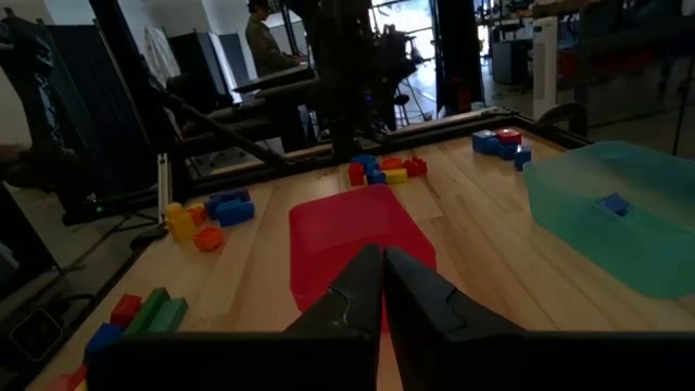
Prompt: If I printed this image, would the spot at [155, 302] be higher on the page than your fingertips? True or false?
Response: False.

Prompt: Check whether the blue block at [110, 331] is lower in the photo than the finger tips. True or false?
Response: True.

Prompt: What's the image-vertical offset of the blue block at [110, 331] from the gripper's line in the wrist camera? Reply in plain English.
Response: Measured in the wrist cam image, the blue block at [110, 331]'s vertical distance from the end effector's aim line is 19.1 cm down.

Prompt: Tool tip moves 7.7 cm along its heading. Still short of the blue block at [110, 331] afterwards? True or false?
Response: true

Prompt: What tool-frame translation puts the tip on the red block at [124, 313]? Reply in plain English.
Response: Seen from the gripper's frame, the fingertips reach the red block at [124, 313] by moving 25.5 cm left, 19.1 cm down and 21.2 cm forward.

